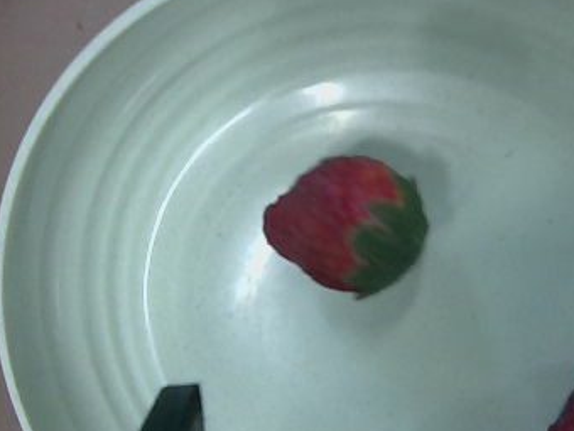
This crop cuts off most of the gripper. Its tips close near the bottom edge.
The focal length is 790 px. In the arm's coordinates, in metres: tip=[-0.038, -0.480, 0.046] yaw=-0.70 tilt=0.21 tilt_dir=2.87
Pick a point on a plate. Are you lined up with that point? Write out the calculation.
Plate: at (54, 193)
Going straight down, the gripper lands at: (437, 328)
Error right in the picture ≈ -0.094 m
Error up in the picture ≈ 0.035 m
Picture right, in the arm's axes = (cos(yaw), sin(yaw)) = (cos(-0.70), sin(-0.70)) = (0.765, -0.644)
Picture up, in the arm's axes = (-sin(yaw), cos(yaw)) = (0.644, 0.765)
Move = error right × picture right + error up × picture up = -0.094 × (0.765, -0.644) + 0.035 × (0.644, 0.765) = (-0.049, 0.087) m
New position = tip + move = (-0.038, -0.480) + (-0.049, 0.087) = (-0.087, -0.393) m
Length of the move = √((-0.049)² + 0.087²) = 0.100 m
Lined up (within 0.02 m)? 0.100 ≥ 0.02, so no
